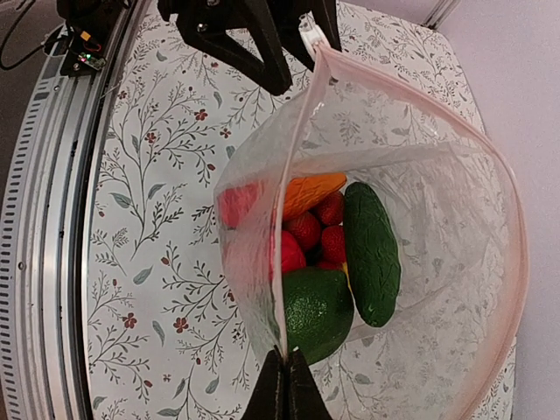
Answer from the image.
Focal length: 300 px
| point (187,91) vs point (73,290) nearer | point (73,290) |
| 3D dist point (177,230) to point (59,332) | 0.208 m |
| point (365,405) depth value | 0.331 m |
| estimated depth of point (177,230) | 0.346 m |
| point (116,345) depth (from camera) | 0.291 m |
| point (59,332) observed depth | 0.275 m |
| point (447,76) distance from lens | 0.551 m |
